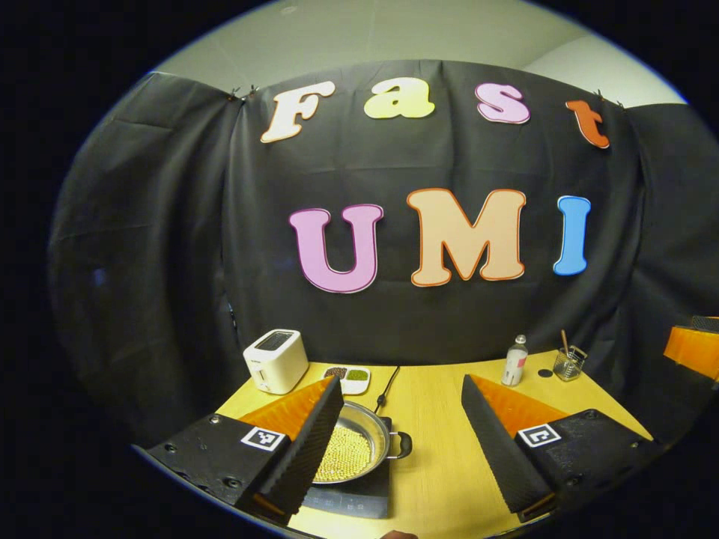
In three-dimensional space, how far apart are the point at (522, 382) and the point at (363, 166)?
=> Roughly 86.6 centimetres
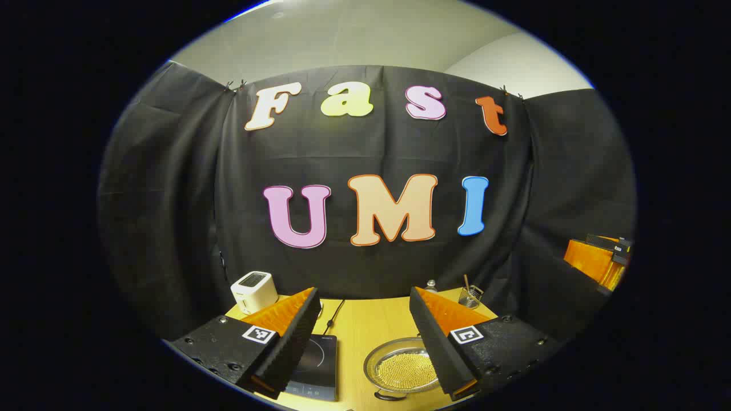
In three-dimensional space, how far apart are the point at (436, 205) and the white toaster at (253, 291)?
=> Roughly 80.9 centimetres
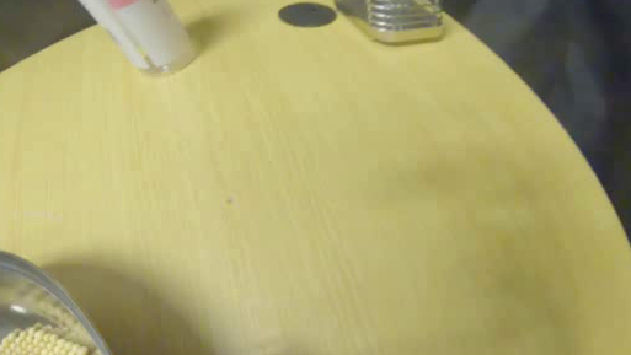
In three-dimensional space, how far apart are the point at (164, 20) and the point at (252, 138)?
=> Roughly 13.6 centimetres
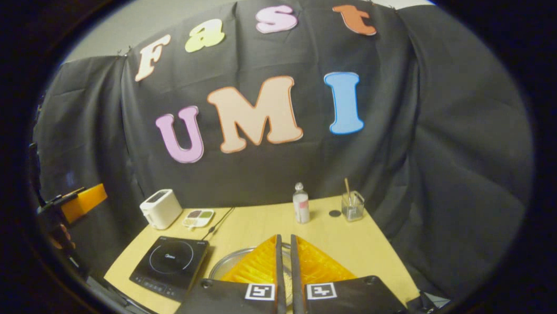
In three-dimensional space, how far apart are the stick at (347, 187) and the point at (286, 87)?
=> Roughly 53.4 centimetres
